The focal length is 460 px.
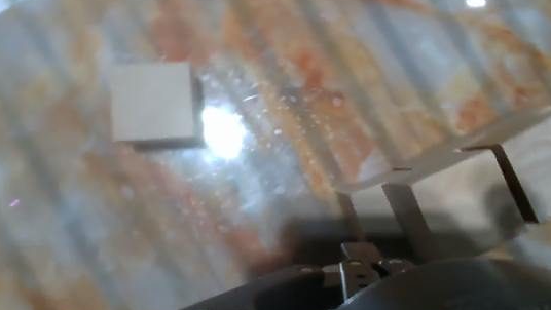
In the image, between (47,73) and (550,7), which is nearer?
(47,73)

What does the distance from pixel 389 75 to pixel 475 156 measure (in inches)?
4.66

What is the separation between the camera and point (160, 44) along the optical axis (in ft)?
1.115

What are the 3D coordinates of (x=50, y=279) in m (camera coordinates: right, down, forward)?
(-0.157, 0.087, 0.330)

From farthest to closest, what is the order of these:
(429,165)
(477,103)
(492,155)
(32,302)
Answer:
(477,103) → (32,302) → (429,165) → (492,155)

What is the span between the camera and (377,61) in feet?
1.143

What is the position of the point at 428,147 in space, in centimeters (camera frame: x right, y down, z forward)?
(11.5, -0.6, 34.8)

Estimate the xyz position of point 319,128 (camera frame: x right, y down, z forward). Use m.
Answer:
(0.032, -0.019, 0.344)

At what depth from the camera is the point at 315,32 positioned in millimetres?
347

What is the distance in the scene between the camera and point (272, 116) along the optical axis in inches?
13.48

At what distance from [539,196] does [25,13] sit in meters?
0.354

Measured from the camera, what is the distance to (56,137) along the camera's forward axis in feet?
1.092

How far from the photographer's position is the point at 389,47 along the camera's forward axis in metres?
0.350

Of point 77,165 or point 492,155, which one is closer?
point 492,155

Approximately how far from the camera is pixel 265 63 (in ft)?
1.128

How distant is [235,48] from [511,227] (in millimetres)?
216

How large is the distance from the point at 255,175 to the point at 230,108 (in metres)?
0.052

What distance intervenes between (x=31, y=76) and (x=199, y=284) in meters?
0.191

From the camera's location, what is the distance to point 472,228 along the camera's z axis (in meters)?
0.248

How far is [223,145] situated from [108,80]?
0.095 m

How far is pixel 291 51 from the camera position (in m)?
0.345

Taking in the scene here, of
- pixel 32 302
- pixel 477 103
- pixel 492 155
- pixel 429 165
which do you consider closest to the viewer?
pixel 492 155
